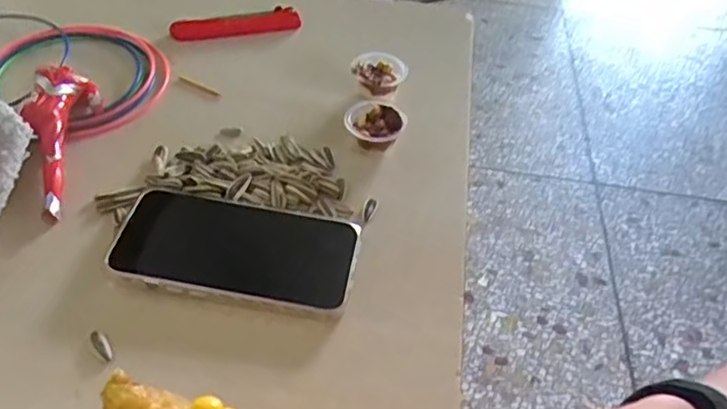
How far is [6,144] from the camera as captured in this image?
0.38m

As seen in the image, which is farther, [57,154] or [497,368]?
[497,368]

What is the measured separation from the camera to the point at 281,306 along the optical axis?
1.177ft

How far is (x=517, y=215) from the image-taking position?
1341 millimetres

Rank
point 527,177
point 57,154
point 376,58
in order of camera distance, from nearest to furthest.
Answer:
point 57,154 < point 376,58 < point 527,177

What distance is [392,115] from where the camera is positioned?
46.1cm

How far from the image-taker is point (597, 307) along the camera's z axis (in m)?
1.21

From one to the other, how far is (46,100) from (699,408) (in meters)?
0.43

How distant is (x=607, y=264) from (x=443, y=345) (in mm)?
1033

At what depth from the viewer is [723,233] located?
1.41m

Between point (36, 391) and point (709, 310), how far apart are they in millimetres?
1264

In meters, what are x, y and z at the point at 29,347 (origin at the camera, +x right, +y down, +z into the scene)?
(-0.180, 0.077, 0.332)

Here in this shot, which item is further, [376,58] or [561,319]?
[561,319]

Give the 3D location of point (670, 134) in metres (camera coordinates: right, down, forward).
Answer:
(0.813, -0.184, 1.650)

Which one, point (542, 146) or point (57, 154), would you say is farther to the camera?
point (542, 146)

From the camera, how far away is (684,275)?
1.30 m

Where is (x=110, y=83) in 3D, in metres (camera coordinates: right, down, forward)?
(-0.202, -0.096, 0.495)

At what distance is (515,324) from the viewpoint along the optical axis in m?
1.17

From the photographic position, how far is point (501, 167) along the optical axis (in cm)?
142.9

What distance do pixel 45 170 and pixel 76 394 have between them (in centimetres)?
16.5

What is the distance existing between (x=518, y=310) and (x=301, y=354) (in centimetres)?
91.4

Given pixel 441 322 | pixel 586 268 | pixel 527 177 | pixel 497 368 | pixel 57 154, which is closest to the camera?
pixel 441 322

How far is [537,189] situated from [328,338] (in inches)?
44.63
